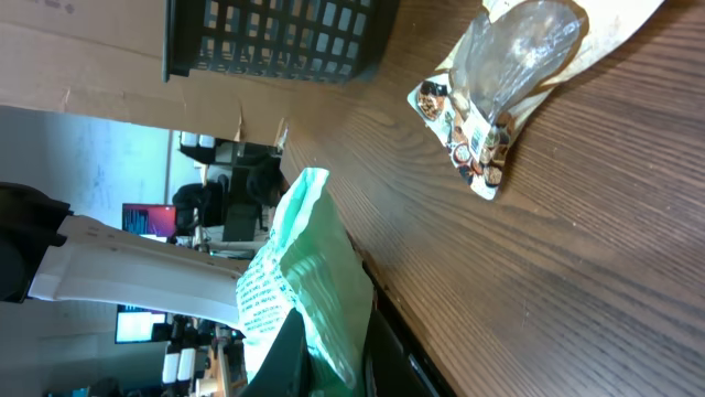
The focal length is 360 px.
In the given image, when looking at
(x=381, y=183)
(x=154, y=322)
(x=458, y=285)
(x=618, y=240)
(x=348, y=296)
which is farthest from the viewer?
(x=154, y=322)

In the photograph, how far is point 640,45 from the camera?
0.233 m

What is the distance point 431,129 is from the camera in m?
0.413

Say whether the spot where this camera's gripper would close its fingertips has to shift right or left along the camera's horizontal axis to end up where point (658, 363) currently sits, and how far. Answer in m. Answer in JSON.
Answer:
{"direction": "right", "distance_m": 0.186}

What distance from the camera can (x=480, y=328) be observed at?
12.98 inches

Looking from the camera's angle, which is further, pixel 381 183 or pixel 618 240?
pixel 381 183

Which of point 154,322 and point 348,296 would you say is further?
point 154,322

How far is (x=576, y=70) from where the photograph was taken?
24.6 centimetres

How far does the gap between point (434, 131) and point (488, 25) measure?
0.376 feet

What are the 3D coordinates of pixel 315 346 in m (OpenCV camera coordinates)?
(-0.007, 0.032, 0.077)

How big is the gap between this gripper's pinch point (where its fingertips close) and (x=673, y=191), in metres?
0.230

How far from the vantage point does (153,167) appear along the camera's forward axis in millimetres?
4970

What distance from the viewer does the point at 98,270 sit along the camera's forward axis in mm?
309

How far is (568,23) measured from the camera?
245mm

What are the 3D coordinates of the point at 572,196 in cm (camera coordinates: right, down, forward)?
(16.7, 0.0, 26.5)

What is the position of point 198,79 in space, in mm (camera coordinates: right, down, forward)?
(-342, -265, 809)

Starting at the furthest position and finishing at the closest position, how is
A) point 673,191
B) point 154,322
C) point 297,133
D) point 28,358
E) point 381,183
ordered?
point 28,358 > point 154,322 > point 297,133 > point 381,183 > point 673,191

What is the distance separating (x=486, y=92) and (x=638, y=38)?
0.100 metres

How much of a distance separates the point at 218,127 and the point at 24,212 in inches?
24.55

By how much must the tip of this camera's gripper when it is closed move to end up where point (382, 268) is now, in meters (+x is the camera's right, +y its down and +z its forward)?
(0.045, 0.062, 0.385)

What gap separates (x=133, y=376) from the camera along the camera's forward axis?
4.378 meters

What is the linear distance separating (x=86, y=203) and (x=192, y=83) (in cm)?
512.9

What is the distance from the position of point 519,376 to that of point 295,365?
295 mm

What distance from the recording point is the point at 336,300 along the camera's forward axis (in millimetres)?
84

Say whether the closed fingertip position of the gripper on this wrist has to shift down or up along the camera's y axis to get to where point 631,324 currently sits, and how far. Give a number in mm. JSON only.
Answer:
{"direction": "down", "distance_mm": 47}

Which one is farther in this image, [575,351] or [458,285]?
[458,285]
